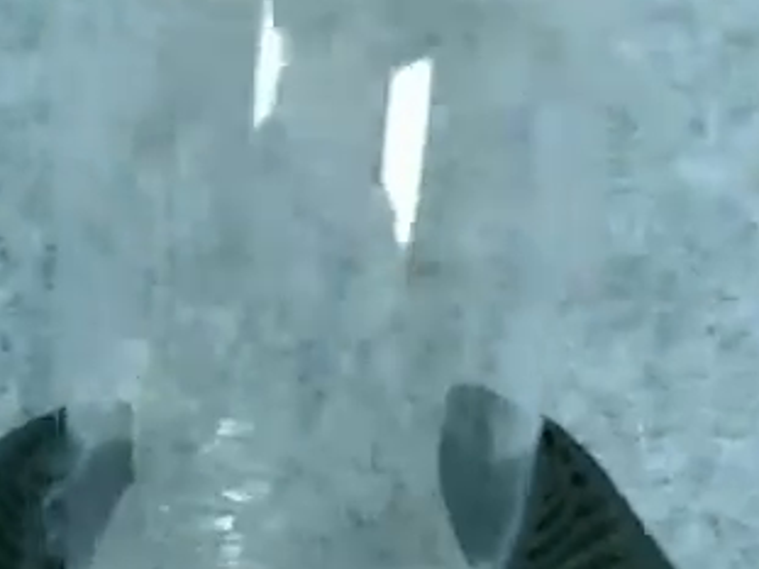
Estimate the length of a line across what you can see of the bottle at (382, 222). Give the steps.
True span: about 5.5 cm
Edges: (57, 222), (599, 222)
Apparent span = 599 - 57 = 542 px
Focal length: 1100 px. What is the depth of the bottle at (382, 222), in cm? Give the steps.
Depth = focal length * true span / apparent span = 1100 * 5.5 / 542 = 11.2 cm
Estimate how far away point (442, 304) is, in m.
0.109
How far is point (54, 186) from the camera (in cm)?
11.1
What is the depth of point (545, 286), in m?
0.113
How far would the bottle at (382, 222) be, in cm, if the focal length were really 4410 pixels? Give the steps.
Depth = focal length * true span / apparent span = 4410 * 5.5 / 542 = 44.8 cm
